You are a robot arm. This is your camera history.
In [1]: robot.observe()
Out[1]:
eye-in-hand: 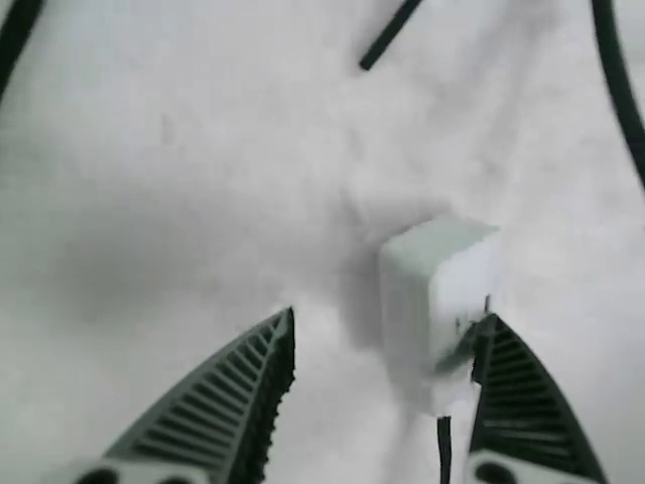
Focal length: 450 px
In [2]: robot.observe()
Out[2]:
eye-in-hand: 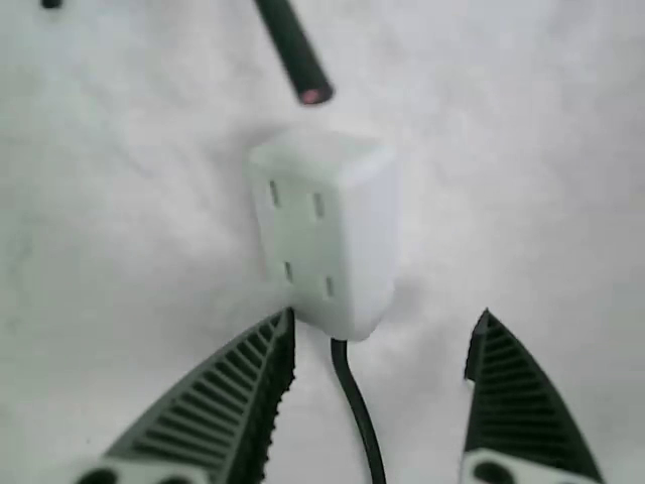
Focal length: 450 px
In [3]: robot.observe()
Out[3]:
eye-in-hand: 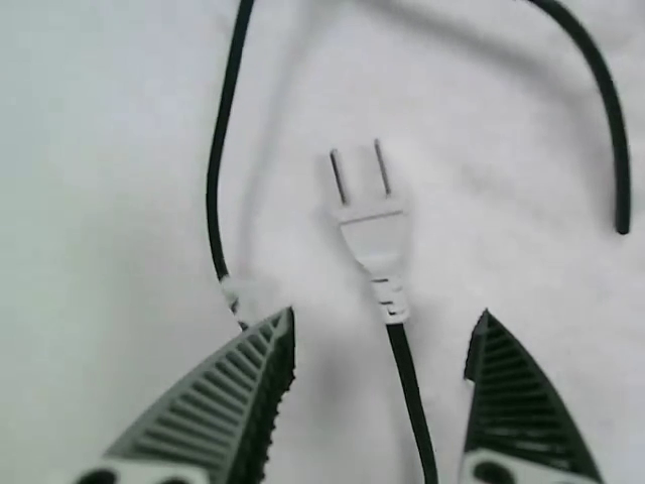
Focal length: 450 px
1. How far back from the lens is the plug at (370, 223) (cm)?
13.8
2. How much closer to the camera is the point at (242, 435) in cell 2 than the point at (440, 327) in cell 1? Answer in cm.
3.0
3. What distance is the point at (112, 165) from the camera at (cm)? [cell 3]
15.1
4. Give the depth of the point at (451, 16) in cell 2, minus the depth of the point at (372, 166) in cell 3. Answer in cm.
-2.8
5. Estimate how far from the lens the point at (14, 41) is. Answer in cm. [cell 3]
14.4
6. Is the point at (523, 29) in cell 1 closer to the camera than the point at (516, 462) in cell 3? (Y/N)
N
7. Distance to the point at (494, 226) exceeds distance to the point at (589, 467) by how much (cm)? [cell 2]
5.3
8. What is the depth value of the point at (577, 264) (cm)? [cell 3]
13.0
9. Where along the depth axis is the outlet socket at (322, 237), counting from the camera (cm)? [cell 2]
10.8
